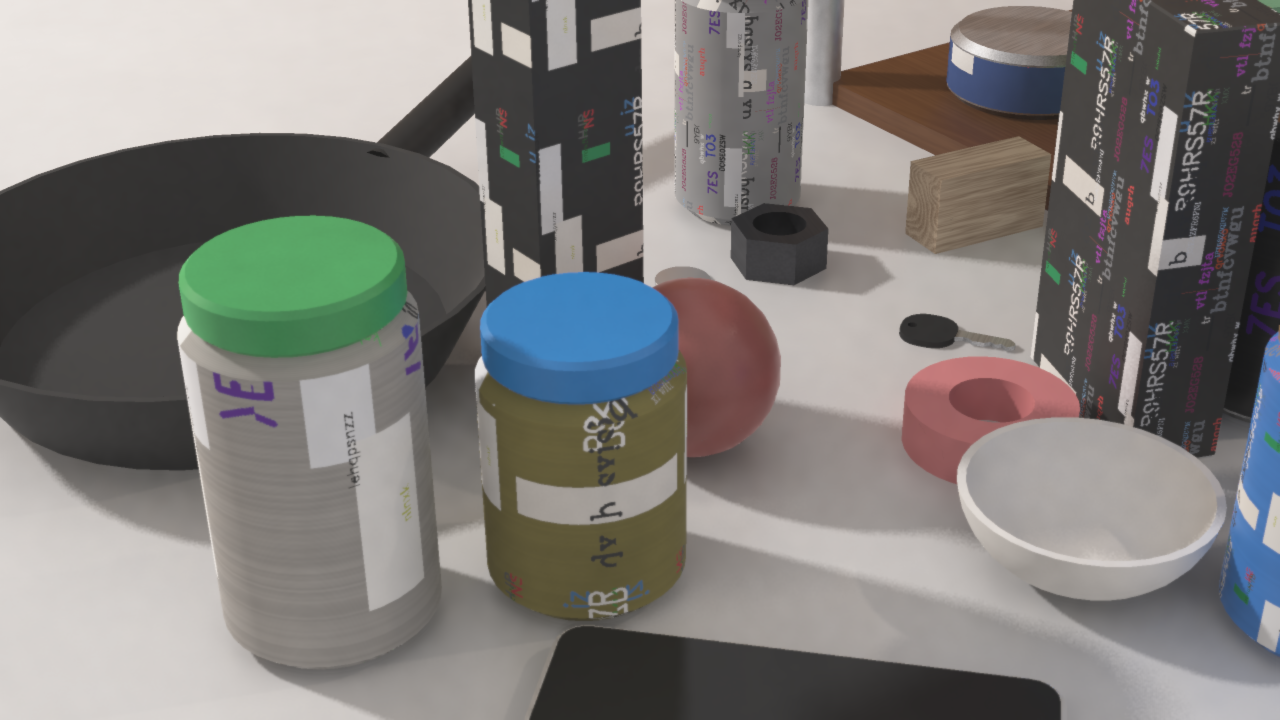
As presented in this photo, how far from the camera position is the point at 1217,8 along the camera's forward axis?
58.1 centimetres

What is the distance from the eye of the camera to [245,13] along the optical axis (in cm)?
109.9

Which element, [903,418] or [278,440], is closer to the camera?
[278,440]

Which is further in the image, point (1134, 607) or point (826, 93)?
point (826, 93)

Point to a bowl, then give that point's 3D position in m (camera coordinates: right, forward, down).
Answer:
(1089, 506), at (0.159, 0.618, 0.052)

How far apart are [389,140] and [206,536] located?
25.3cm

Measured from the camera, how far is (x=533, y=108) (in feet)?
1.963

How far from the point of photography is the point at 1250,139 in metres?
0.588

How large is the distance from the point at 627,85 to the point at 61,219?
302 millimetres

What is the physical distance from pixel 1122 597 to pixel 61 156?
23.62 inches

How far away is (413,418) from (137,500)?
0.530 feet

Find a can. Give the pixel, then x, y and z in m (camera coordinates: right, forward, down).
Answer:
[1010, 61], at (0.189, 0.889, -0.152)

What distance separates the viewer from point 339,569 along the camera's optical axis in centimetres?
53.0

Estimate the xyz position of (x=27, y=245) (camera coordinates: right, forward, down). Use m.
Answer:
(-0.268, 0.765, -0.050)

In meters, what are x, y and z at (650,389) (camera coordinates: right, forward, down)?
(0.003, 0.539, 0.009)

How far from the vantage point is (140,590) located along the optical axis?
1.940ft

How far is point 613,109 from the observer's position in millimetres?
621

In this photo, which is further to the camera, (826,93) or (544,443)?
(826,93)

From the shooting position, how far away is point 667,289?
635mm
